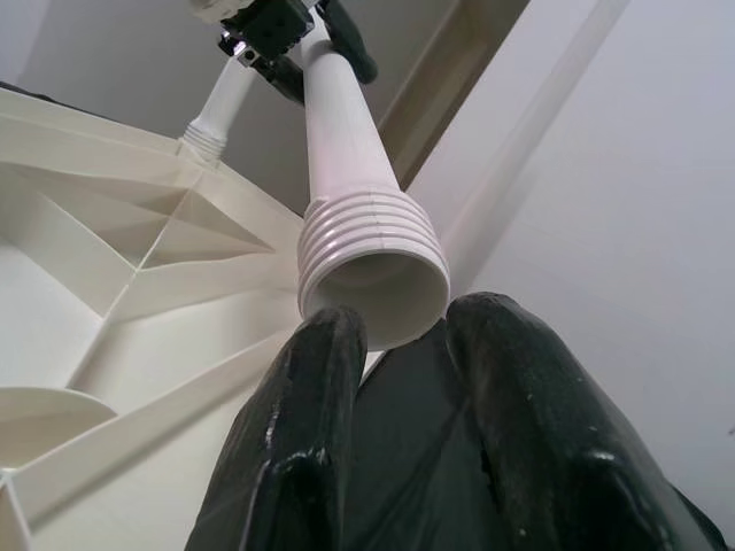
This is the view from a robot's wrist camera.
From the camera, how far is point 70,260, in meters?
0.227 meters.
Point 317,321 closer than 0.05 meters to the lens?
Nope.
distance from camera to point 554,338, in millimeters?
74 millimeters.
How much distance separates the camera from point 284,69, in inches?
11.2 inches.
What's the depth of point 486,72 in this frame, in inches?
26.0 inches.
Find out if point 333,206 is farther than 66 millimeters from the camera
Yep.
